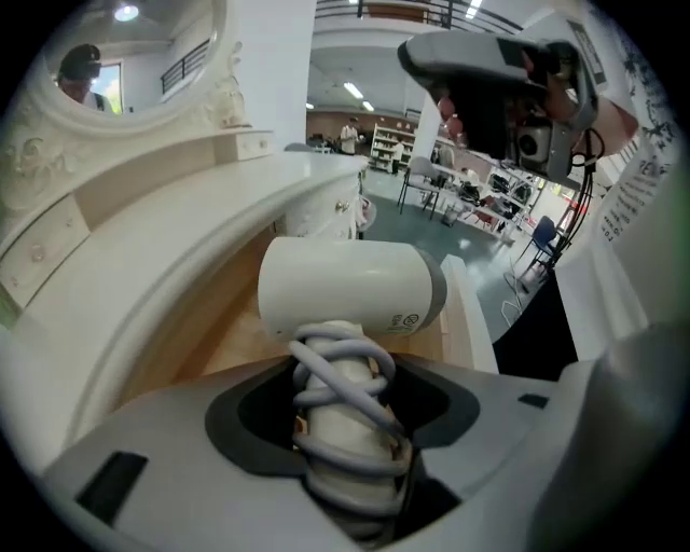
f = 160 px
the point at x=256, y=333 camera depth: 18 cm
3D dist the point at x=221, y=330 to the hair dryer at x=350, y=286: 20 cm
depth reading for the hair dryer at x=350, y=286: 8 cm
